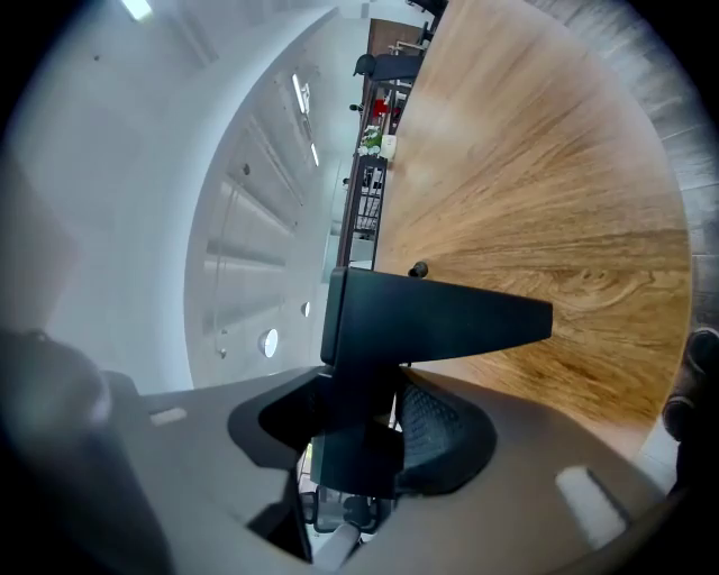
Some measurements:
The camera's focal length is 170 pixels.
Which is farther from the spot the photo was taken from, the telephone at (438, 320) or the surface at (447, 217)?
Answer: That would be the surface at (447, 217).
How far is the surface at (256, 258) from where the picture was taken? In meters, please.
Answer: I'd estimate 4.225 meters.
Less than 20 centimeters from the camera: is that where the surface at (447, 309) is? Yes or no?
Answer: Yes
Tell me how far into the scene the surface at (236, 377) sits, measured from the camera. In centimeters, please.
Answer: About 339.3 centimeters.
